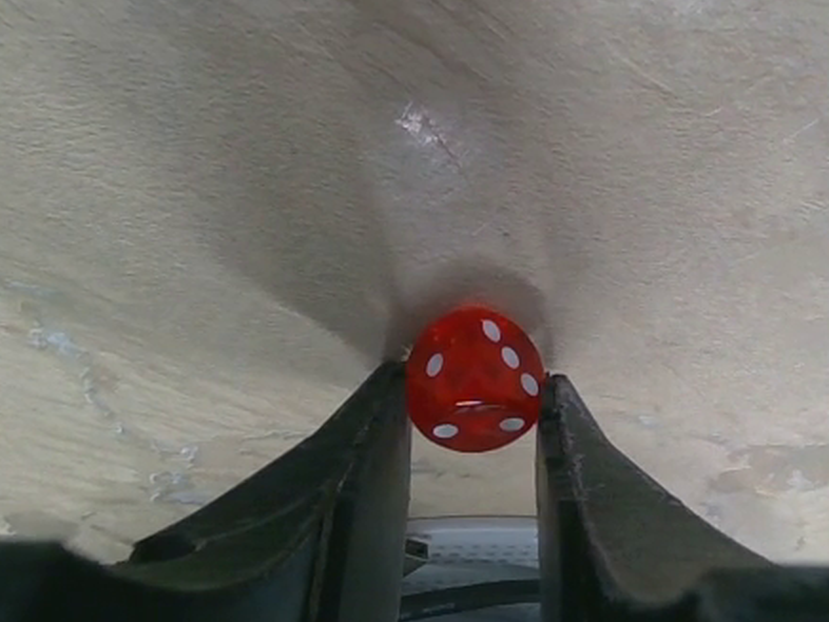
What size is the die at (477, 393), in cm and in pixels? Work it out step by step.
True size ≈ 2.5 cm
Endpoints: (477, 305), (477, 451)
Apparent size = 451 - 305 = 146 px
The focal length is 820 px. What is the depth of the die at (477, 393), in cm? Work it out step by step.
Depth = focal length * true size / apparent size = 820 * 2.5 / 146 = 14.0 cm
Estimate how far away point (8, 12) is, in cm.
8.7
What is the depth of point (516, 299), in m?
0.136
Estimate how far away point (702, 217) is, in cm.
12.7
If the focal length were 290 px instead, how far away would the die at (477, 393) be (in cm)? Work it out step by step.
Depth = focal length * true size / apparent size = 290 * 2.5 / 146 = 5.0 cm
